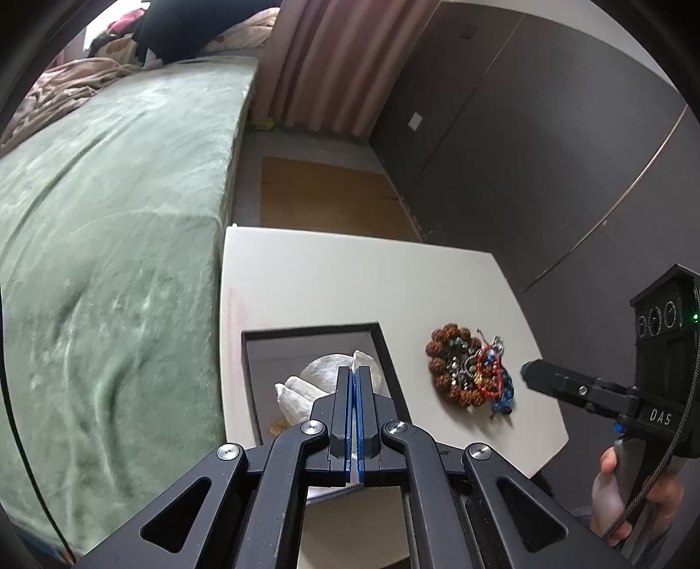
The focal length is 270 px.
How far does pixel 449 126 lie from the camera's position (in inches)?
37.03

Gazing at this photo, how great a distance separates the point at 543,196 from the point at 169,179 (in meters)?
0.916

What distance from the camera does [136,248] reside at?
0.720 feet

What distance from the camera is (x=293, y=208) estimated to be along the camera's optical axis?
1.000 metres

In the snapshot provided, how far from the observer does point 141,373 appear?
168 mm

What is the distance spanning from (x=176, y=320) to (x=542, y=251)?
34.09 inches

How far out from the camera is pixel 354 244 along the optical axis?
33.7 centimetres

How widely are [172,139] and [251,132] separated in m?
1.143

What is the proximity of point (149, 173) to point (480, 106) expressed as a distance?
3.661 feet

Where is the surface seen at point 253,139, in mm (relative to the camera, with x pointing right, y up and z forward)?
(-539, 895, 1194)

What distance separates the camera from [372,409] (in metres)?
0.091

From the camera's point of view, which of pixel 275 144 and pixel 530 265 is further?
pixel 275 144

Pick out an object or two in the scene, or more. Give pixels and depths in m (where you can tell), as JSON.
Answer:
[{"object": "white table", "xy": [328, 280], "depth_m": 0.291}, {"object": "cardboard sheet", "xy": [324, 197], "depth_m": 1.102}, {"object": "clear plastic bag", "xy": [324, 372]}, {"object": "dark wardrobe wall", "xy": [525, 131], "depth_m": 0.621}, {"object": "black open box", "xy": [382, 350], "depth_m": 0.203}, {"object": "green cover", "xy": [110, 219]}]

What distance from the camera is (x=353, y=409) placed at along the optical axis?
3.81 inches

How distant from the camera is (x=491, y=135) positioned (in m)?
0.754

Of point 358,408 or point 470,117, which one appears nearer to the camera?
point 358,408

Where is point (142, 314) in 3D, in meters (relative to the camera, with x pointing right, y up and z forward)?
(-0.192, -0.009, 0.192)

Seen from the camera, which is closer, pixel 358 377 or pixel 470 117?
pixel 358 377
